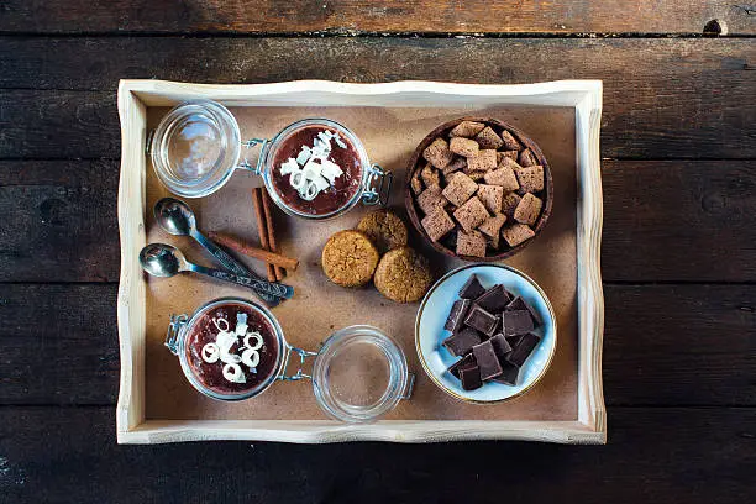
Input: Find the distance between the glass jar lid near (195,148) and the glass jar with chocolate dessert near (267,357).
Output: 184 millimeters
Input: Say how far the blue ceramic bowl near (439,334) is from the wooden serving tray near (339,306).
Output: 87 millimeters
Input: Can you tell if the blue ceramic bowl near (439,334) is more than 2000 millimeters away from the camera?
Output: no
Input: Looking at this photo, what's the depth of the wooden bowl near (444,134)?
Output: 822 millimeters
Input: Could you estimate how far the wooden serving tray is from the camera?
Output: 860 millimeters
Input: What depth would a depth sensor at the camera report for the surface at (325,294)?
Output: 861 millimeters
Input: How far from the camera would you say the glass jar lid near (195,148) is?
Output: 852 millimeters
Input: The glass jar with chocolate dessert near (267,357) — depth?
Output: 830 millimeters
